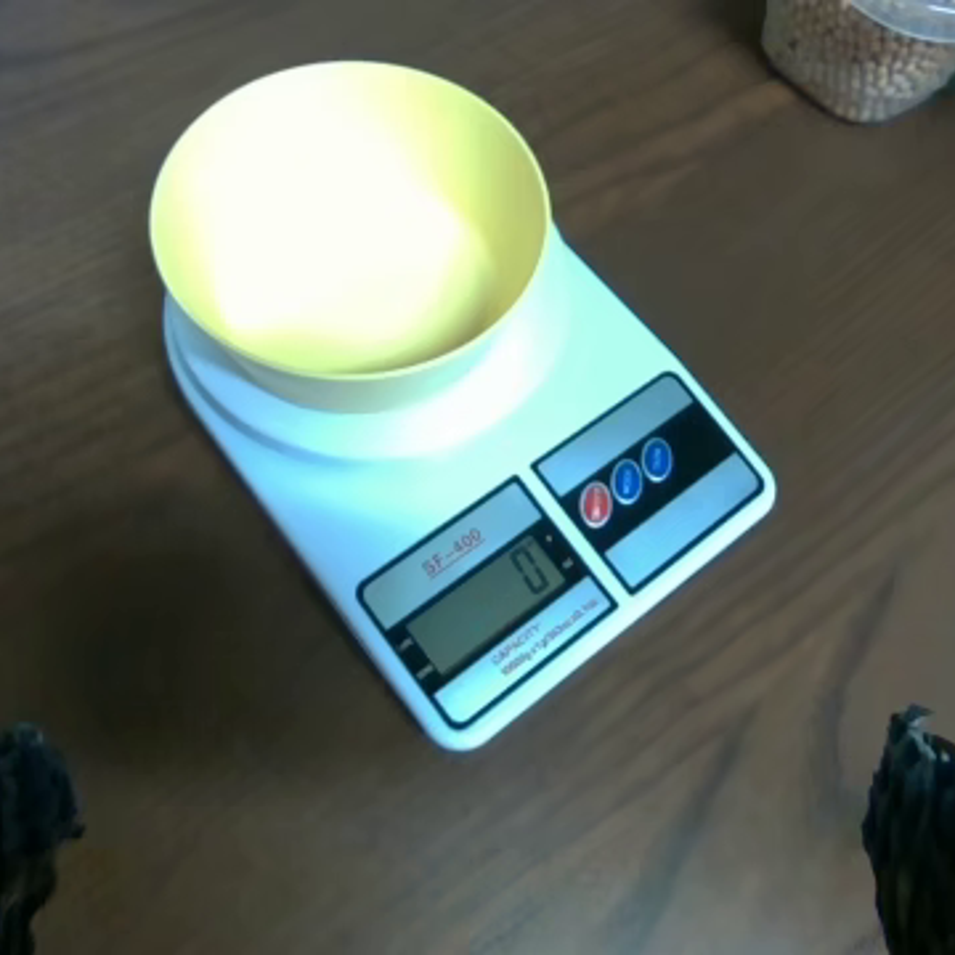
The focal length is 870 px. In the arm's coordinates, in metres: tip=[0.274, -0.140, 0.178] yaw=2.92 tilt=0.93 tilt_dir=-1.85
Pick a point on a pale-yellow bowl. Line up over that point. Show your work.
Pale-yellow bowl: at (348, 200)
Spot straight below the gripper: (428, 866)
Offset right in the picture ≈ -0.036 m
Offset up in the picture ≈ 0.213 m
Picture right, in the arm's axes = (cos(yaw), sin(yaw)) = (cos(2.92), sin(2.92)) = (-0.976, 0.220)
Picture up, in the arm's axes = (-sin(yaw), cos(yaw)) = (-0.220, -0.976)
Move = offset right × picture right + offset up × picture up = -0.036 × (-0.976, 0.220) + 0.213 × (-0.220, -0.976) = (-0.012, -0.216) m
Goal = tip + move = (0.274, -0.140) + (-0.012, -0.216) = (0.262, -0.356) m
Distance to move = √((-0.012)² + (-0.216)²) = 0.216 m
Lined up already (within 0.02 m)? 0.216 ≥ 0.02, so no
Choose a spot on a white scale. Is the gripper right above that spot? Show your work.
White scale: at (502, 513)
Spot straight below the gripper: (428, 866)
Offset right in the picture ≈ 0.021 m
Offset up in the picture ≈ 0.107 m
Picture right, in the arm's axes = (cos(yaw), sin(yaw)) = (cos(2.92), sin(2.92)) = (-0.976, 0.220)
Picture up, in the arm's axes = (-sin(yaw), cos(yaw)) = (-0.220, -0.976)
Move = offset right × picture right + offset up × picture up = 0.021 × (-0.976, 0.220) + 0.107 × (-0.220, -0.976) = (-0.044, -0.100) m
Goal = tip + move = (0.274, -0.140) + (-0.044, -0.100) = (0.230, -0.240) m
Distance to move = √((-0.044)² + (-0.100)²) = 0.109 m
Lined up (within 0.02 m)? 0.109 ≥ 0.02, so no
